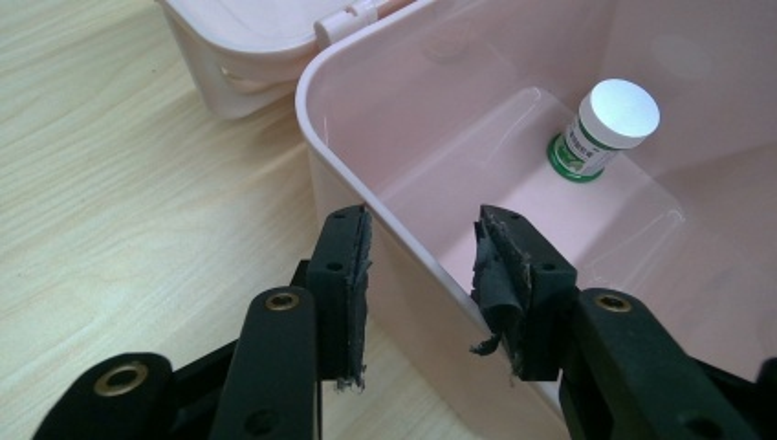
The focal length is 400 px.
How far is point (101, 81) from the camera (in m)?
0.254
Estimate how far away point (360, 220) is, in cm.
8.9
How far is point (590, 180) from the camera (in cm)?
26.3
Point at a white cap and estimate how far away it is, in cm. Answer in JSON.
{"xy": [618, 109], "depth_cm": 21.9}
